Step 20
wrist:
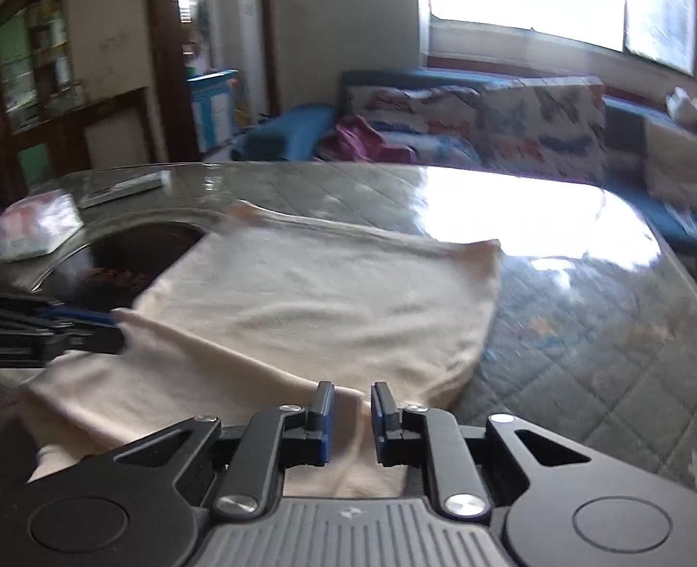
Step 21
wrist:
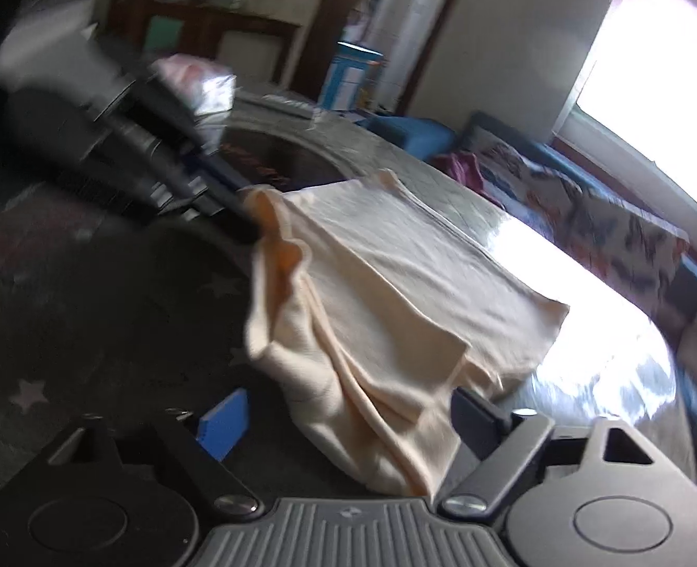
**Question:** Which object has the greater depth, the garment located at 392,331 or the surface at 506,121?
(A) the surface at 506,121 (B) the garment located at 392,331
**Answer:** A

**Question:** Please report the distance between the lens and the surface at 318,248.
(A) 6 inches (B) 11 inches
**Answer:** B

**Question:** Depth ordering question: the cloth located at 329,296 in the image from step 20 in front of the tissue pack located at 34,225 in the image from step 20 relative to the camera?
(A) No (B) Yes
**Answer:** B

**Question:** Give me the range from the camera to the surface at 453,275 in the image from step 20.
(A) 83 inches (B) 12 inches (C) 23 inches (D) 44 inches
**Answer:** B

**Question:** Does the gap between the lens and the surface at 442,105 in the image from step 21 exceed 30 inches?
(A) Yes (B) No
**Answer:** A

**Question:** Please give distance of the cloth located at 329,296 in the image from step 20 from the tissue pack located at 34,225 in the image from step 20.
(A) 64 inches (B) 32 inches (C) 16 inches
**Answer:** C

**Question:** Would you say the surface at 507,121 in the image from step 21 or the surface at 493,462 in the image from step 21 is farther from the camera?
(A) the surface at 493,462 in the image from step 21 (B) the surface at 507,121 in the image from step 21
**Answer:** B

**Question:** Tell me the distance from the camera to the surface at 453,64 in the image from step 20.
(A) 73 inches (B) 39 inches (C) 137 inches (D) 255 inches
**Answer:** A

